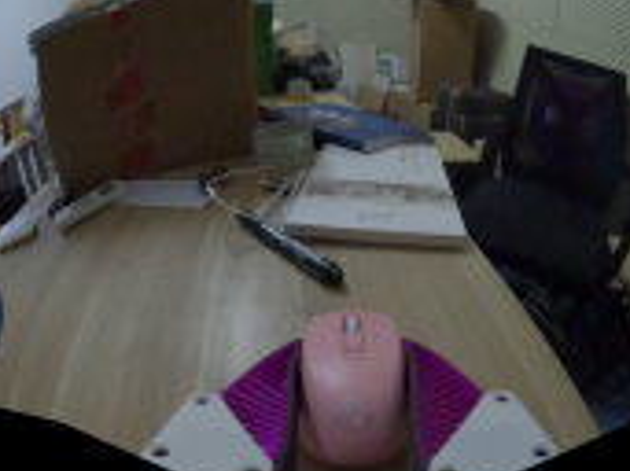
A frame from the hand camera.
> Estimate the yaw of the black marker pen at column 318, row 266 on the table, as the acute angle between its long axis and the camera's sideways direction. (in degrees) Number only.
46
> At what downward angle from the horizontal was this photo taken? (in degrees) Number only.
35
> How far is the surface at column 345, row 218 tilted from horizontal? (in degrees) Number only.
2
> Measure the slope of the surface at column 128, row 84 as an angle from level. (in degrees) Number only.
90
